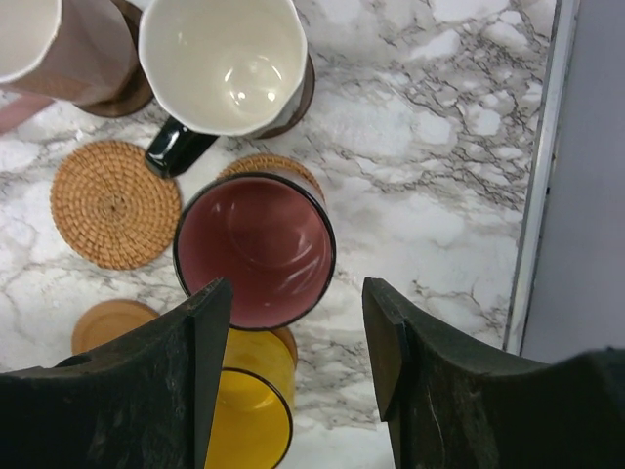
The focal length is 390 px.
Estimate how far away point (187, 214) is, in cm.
19.9
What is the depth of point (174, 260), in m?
0.20
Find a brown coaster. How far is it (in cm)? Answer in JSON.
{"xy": [109, 319], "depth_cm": 33.5}
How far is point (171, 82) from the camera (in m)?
0.21
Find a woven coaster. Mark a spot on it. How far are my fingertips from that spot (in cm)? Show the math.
Where the fingertips would meet: pixel (296, 283), depth ≈ 14.9 cm
Woven coaster: pixel (115, 212), depth ≈ 31.8 cm
Forward = object depth - fingertip depth = 31.8 - 14.9 = 16.9 cm
Right of the fingertips ≈ -15.8 cm
Down from the fingertips ≈ -3.8 cm
Total distance = sqrt(forward^2 + right^2 + down^2) = sqrt(16.9^2 + (-15.8)^2 + (-3.8)^2) = 23.4 cm
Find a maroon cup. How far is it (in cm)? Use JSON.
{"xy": [255, 230], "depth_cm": 31.2}
